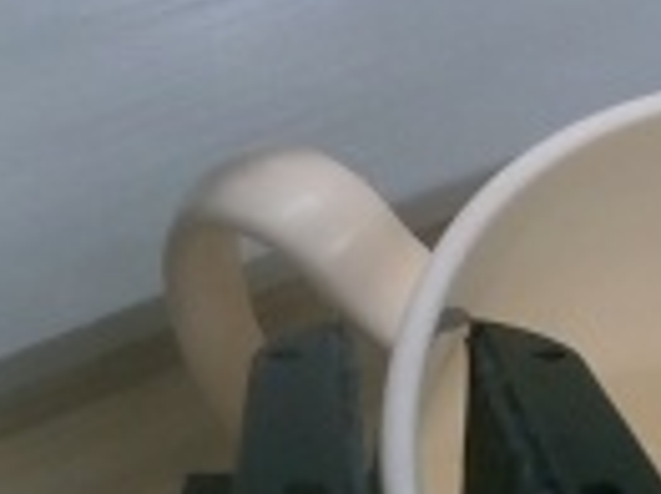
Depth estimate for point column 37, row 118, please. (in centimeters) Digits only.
19.3

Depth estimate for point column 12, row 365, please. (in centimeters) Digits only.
16.6

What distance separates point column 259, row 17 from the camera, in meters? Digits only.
0.212

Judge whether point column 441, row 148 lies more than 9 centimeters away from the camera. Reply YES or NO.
YES

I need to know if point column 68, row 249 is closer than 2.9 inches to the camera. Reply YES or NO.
NO

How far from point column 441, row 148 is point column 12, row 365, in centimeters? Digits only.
8.3

